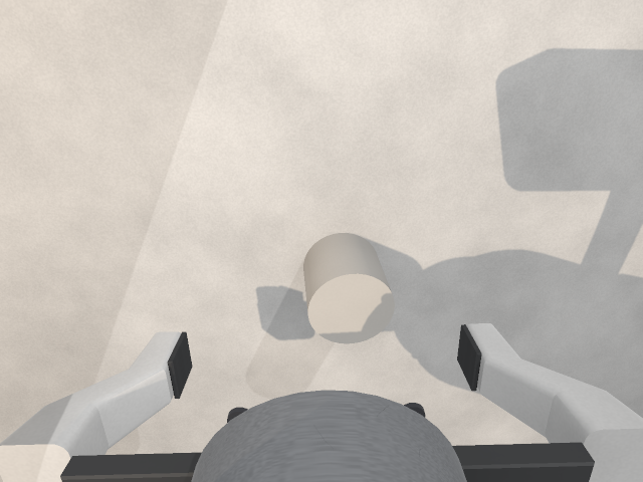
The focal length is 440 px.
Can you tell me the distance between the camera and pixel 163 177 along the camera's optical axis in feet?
0.53

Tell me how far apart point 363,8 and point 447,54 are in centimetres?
3.3

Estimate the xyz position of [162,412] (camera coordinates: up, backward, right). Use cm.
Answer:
(-8.7, -22.1, -8.1)

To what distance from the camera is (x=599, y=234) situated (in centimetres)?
19.2

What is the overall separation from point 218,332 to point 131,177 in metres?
0.08

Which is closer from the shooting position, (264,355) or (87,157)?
(87,157)

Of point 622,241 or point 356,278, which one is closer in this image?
point 356,278

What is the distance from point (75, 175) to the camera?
158mm

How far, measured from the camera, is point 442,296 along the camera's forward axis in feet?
0.66

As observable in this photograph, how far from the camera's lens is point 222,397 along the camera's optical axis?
0.719 feet

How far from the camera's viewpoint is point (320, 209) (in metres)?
0.17

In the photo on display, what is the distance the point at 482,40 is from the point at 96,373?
8.43 inches

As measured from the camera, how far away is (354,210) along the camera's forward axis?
175mm

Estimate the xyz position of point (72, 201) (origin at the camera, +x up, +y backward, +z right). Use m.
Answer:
(0.015, -0.163, -0.093)

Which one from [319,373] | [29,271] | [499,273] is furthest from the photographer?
[319,373]

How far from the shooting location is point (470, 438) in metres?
0.25

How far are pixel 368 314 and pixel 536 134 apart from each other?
94mm
